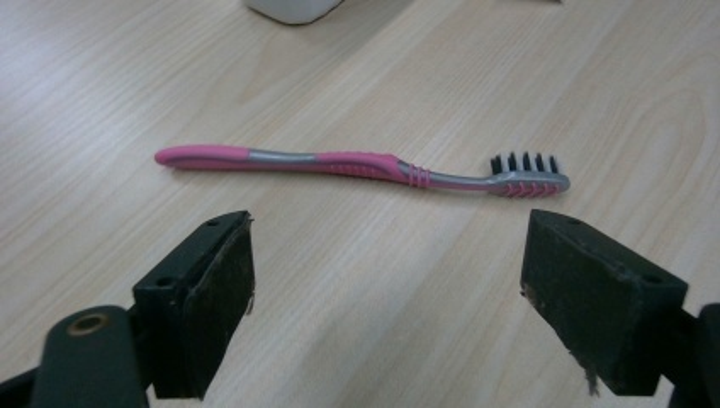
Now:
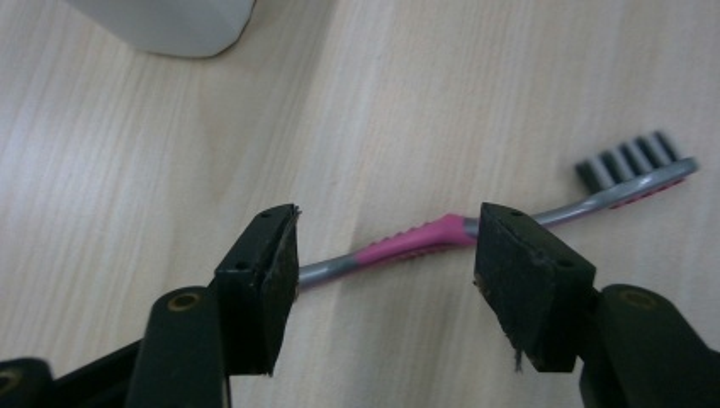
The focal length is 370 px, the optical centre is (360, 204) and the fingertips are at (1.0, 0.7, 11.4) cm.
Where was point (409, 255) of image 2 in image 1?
[351, 171]
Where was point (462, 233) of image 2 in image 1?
[395, 167]
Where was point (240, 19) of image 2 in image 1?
[319, 10]
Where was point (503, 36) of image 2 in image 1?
[481, 80]
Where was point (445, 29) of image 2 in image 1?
[446, 64]
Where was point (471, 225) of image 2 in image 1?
[403, 165]
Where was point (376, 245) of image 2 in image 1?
[331, 153]
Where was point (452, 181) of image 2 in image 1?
[407, 145]
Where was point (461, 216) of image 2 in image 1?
[398, 158]
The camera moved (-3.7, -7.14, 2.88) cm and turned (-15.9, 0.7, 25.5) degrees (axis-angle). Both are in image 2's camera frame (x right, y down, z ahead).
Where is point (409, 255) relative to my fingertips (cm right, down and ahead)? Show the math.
Same point in image 1: (351, 171)
Lens distortion: small
Without the rotation = (351, 171) rotated by (15.9, -0.7, -25.5) degrees = (308, 74)
Shift in y = 74 - 255 = -181 px
Pixels from centre = 74 - 204 = -130 px
Depth = (focal length × move down - pixels from centre × move ahead) / shift = (370 × (-7.14) - (-130) × 2.88) / (-181) = (-2641.8 - (-374.4)) / (-181) = -2267.4 / (-181) = 12.5 cm
Right of the camera = (x - centre x) × depth / focal length = (409 - 360) × 12.5 / 370 = 1.7 cm
Down from the camera = (y - centre y) × depth / focal length = (255 - 204) × 12.5 / 370 = 1.7 cm
Offset = (right, down, depth) - fingertips = (1.7, 1.7, 12.5) - (1.0, 0.7, 11.4) = (0.7, 1.0, 1.1) cm
Between the fingers? maybe
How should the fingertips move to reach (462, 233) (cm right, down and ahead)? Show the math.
Same point in image 1: (395, 167)
Lens distortion: small
Without the rotation = (395, 167) rotated by (15.9, -0.7, -25.5) degrees = (349, 49)
Shift in y = 49 - 233 = -184 px
Pixels from centre = 49 - 204 = -155 px
Depth = (focal length × move down - pixels from centre × move ahead) / shift = (370 × (-7.14) - (-155) × 2.88) / (-184) = (-2641.8 - (-446.4)) / (-184) = -2195.4 / (-184) = 11.9 cm
Right of the camera = (x - centre x) × depth / focal length = (462 - 360) × 11.9 / 370 = 3.3 cm
Down from the camera = (y - centre y) × depth / focal length = (233 - 204) × 11.9 / 370 = 0.9 cm
Offset = (right, down, depth) - fingertips = (3.3, 0.9, 11.9) - (1.0, 0.7, 11.4) = (2.3, 0.2, 0.5) cm
Between the fingers? maybe
